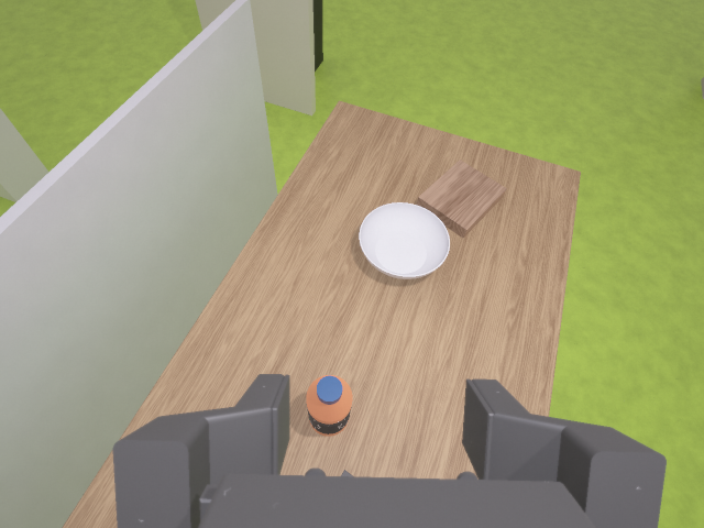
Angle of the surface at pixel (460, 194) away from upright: 90°
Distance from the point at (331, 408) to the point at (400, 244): 34.4 centimetres
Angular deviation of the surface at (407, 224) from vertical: 47°
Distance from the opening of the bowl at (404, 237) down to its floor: 4.2 centimetres
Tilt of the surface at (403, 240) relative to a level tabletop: 0°
